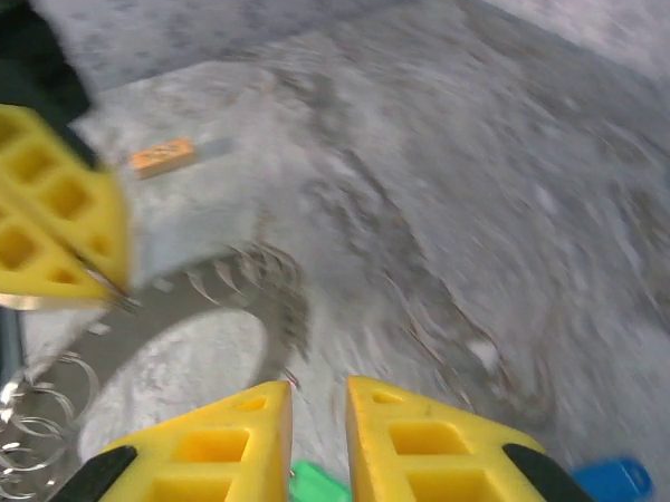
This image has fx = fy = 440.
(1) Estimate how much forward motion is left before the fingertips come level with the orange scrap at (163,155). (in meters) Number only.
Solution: 0.372
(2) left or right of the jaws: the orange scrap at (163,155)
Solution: left
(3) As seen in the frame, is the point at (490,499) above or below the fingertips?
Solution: below
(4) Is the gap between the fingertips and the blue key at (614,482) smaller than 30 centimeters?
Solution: yes
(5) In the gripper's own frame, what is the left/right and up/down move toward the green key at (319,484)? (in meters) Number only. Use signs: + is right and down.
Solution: (0.003, 0.169)
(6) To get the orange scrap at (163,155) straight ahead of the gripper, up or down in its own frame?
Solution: down
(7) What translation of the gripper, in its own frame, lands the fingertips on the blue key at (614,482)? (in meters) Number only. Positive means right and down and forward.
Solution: (0.170, 0.160, 0.092)
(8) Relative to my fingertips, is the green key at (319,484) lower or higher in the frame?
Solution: lower
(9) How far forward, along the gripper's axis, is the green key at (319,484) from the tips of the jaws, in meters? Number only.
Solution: 0.098
